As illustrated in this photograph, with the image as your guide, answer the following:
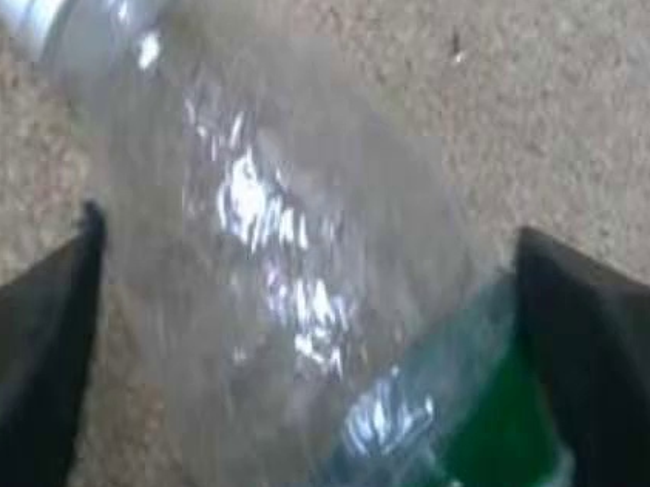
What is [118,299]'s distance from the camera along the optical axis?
0.14m

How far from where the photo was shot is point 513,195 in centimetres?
19.4

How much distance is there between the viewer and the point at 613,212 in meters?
0.21

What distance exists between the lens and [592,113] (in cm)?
21.1

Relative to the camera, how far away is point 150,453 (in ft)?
0.47

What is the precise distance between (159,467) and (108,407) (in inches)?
0.52

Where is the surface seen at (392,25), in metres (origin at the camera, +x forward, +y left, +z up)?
(0.185, -0.016, 0.039)

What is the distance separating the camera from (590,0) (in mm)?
218

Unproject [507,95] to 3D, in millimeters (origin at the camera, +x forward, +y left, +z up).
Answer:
(199, -46, 28)

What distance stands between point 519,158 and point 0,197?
12.5cm

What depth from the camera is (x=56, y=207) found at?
141 millimetres

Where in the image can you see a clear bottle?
[318,359]

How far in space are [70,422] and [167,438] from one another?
0.145ft

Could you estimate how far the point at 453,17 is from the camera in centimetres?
19.4

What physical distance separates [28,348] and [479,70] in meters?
0.14
